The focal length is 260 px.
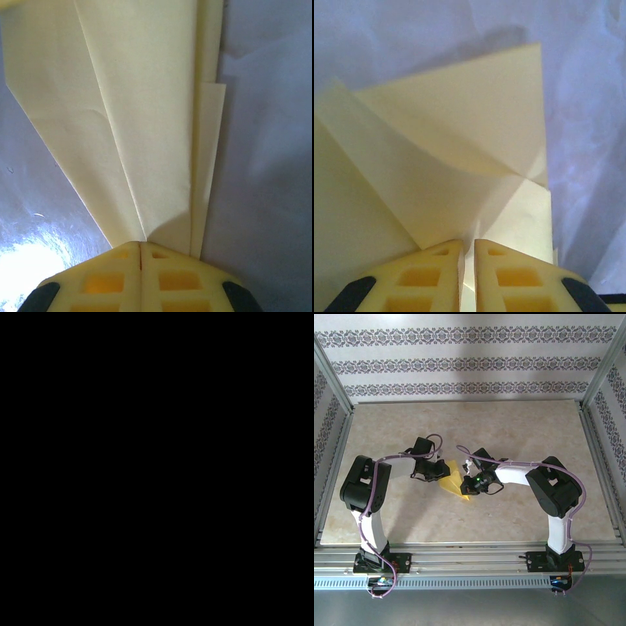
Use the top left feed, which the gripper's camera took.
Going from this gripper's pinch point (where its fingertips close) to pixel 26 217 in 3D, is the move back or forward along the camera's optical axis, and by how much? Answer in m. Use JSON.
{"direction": "forward", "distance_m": 0.052}

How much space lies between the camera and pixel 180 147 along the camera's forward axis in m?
0.07

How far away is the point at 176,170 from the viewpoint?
76 millimetres

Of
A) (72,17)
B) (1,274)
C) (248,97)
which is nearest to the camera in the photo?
(248,97)

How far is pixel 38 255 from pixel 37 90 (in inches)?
3.85

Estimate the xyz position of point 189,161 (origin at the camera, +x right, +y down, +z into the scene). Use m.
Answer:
(0.009, 0.002, 0.073)

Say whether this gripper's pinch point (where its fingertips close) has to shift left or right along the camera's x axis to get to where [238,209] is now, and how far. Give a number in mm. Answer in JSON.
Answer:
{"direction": "right", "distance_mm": 27}

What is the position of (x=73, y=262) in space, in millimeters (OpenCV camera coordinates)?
(-42, 54, 125)

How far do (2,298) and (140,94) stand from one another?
0.24 metres

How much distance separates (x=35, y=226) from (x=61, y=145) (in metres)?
0.06

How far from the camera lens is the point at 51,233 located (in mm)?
132

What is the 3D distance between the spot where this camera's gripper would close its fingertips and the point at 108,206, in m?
0.02

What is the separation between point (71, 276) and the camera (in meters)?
0.06

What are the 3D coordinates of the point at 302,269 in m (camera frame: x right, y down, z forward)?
(0.035, 0.027, 0.063)

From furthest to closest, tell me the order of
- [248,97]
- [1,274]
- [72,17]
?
[1,274]
[72,17]
[248,97]

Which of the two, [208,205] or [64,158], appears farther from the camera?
[64,158]

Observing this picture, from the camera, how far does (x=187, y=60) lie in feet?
0.21

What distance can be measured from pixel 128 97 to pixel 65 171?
0.167 feet

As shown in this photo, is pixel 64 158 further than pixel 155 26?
Yes

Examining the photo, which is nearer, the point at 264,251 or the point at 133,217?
the point at 264,251

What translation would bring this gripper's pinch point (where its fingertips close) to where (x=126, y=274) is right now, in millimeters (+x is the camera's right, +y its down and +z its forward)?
(-2, -5, -25)

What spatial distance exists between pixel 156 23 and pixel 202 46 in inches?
0.58

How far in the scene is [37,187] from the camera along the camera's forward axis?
12.8 cm

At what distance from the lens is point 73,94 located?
94 mm

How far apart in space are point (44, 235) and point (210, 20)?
0.13 meters

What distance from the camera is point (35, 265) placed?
0.15 metres

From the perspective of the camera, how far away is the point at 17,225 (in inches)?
6.06
